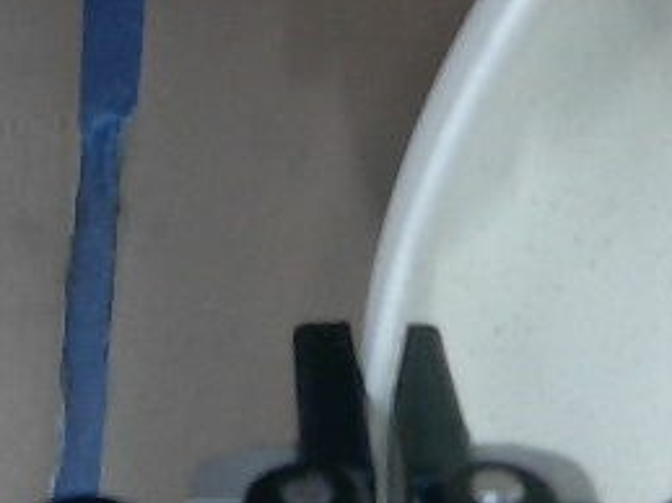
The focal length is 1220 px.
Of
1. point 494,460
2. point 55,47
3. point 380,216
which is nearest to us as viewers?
point 494,460

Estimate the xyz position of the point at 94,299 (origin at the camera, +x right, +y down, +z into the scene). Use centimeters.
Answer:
(-4.4, 0.9, 22.3)

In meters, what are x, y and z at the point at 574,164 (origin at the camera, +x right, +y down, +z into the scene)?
(0.033, -0.012, 0.168)

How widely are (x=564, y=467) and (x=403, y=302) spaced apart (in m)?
0.038

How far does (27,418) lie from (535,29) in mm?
134

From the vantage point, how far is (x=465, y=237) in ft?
0.544

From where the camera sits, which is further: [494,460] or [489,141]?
[489,141]

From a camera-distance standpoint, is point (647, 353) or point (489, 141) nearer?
point (489, 141)

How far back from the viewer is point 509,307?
0.582ft

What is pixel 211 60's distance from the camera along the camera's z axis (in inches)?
7.91

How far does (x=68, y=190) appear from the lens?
0.685 ft

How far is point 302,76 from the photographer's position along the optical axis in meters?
0.207

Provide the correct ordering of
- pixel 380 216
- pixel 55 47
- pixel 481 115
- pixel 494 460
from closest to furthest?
pixel 494 460 < pixel 481 115 < pixel 55 47 < pixel 380 216

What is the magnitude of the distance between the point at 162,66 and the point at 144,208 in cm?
2.8

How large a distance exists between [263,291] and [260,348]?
0.014 meters

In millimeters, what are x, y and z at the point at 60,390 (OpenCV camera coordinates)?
(-52, 26, 234)

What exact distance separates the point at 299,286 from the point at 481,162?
0.080 m

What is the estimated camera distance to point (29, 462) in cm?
24.2

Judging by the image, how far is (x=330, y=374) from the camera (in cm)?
14.3

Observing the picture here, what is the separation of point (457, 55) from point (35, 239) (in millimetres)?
100

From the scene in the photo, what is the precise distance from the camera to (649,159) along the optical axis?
0.570 feet

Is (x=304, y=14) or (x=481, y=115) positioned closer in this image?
(x=481, y=115)

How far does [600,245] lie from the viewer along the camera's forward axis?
17.9 cm
